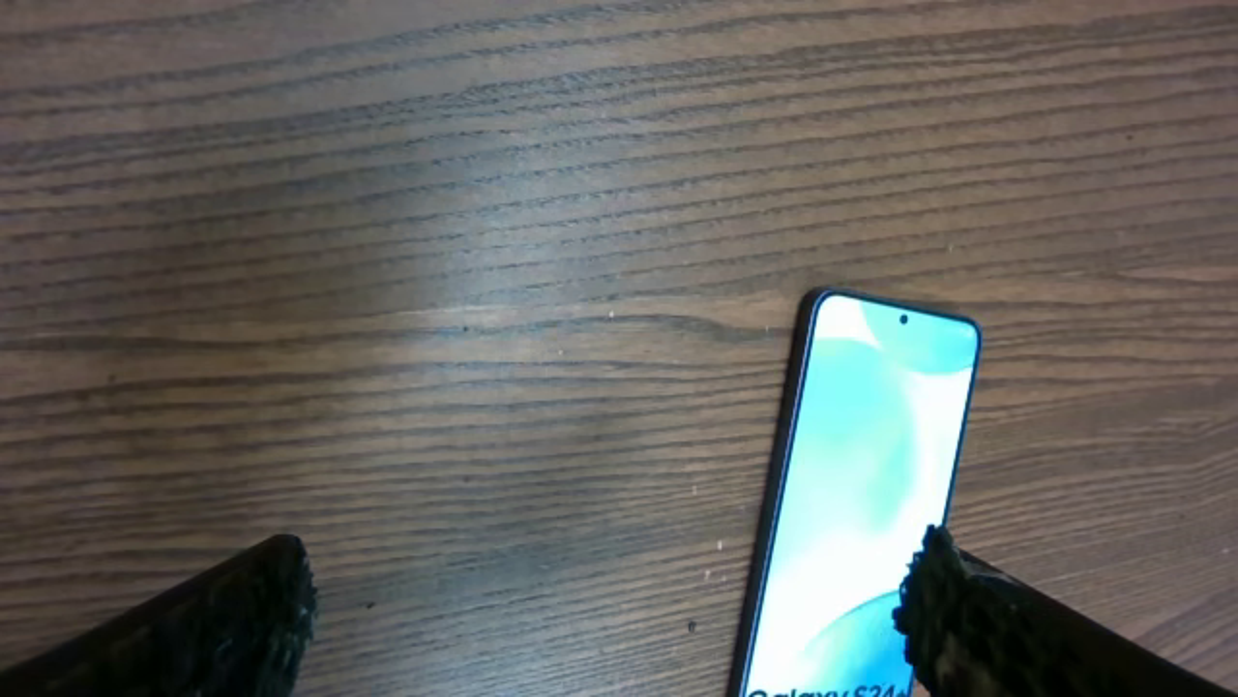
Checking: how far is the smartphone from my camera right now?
22 centimetres
